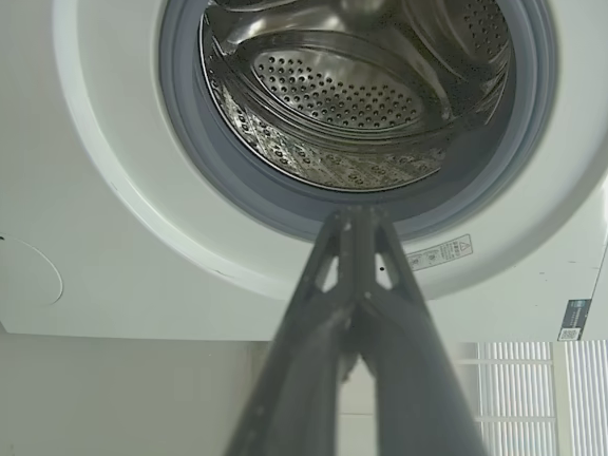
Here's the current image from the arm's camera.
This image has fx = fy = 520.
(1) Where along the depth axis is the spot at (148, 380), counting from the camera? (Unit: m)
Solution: around 1.139 m
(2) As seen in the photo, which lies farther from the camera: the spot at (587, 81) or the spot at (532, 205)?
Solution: the spot at (532, 205)
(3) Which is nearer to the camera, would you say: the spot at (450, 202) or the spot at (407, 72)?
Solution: the spot at (450, 202)
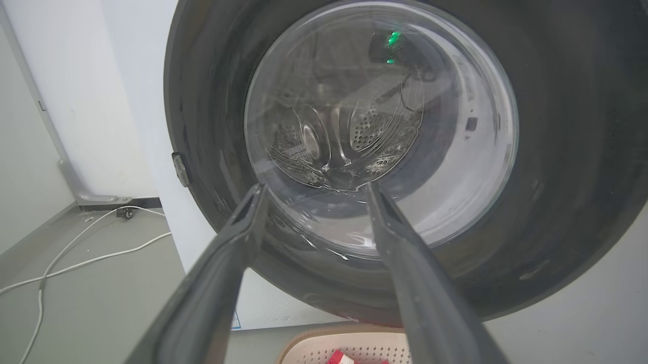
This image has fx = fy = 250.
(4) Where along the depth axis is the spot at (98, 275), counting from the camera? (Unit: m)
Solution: around 0.754 m
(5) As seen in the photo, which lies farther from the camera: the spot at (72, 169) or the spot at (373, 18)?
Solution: the spot at (72, 169)
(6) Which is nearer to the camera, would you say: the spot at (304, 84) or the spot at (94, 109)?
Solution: the spot at (304, 84)
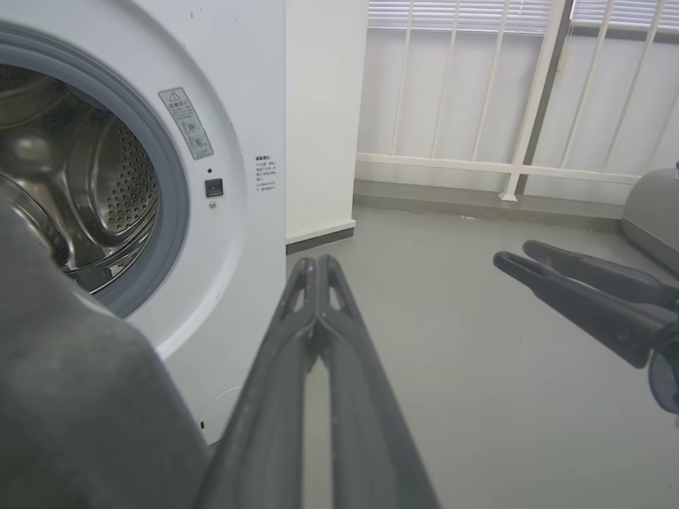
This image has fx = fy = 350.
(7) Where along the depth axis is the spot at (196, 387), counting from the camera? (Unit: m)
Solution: around 0.535 m
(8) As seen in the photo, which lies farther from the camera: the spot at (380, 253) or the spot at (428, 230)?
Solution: the spot at (428, 230)
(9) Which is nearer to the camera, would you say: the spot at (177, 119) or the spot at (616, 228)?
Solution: the spot at (177, 119)
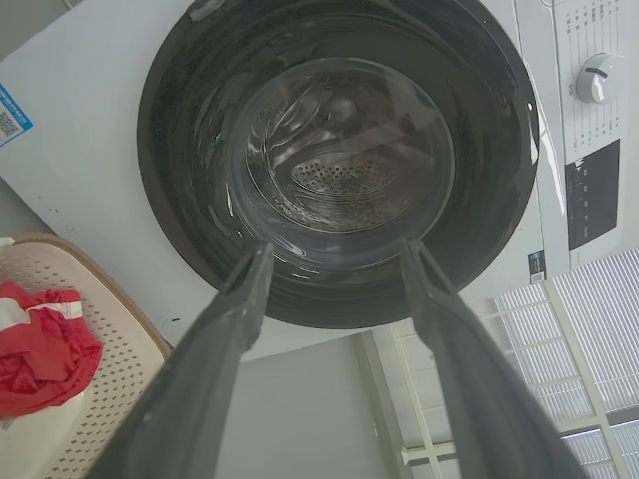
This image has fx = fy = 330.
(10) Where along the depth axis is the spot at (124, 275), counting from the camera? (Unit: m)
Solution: around 0.583 m
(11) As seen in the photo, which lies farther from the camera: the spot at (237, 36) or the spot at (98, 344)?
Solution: the spot at (98, 344)
